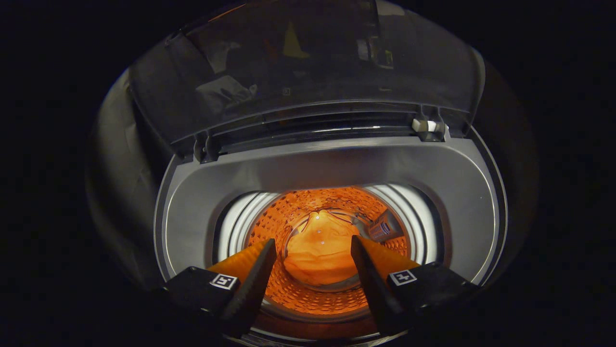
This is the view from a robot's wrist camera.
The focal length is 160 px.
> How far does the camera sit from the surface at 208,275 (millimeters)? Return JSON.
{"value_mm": 65}
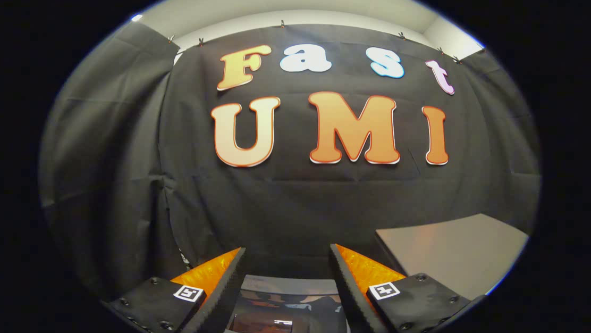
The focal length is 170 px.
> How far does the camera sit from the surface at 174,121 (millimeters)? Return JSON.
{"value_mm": 608}
